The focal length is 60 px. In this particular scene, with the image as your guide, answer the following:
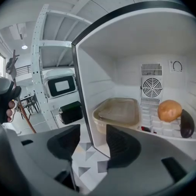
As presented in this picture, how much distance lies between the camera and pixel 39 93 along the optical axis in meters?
0.239

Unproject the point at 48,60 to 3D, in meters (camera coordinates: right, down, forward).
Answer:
(-0.518, -0.404, 0.419)

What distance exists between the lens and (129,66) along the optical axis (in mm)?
230

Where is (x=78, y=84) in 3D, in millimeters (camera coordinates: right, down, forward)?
(-56, -40, 159)

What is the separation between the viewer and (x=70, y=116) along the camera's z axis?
0.620 m

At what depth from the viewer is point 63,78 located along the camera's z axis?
44.2 cm

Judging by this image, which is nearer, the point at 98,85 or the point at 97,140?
the point at 98,85

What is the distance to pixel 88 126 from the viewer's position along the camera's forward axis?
201mm

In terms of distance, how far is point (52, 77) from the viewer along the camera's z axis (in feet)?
1.227

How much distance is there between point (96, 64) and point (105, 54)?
2.62 inches

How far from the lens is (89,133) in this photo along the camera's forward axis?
0.215 meters

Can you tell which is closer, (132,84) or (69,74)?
(132,84)

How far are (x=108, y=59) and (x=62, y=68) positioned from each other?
448 mm

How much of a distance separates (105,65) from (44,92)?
0.374 m

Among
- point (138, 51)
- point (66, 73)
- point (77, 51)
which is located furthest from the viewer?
point (66, 73)

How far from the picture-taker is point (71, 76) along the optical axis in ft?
1.616

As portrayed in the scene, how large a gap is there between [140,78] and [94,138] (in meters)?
0.326
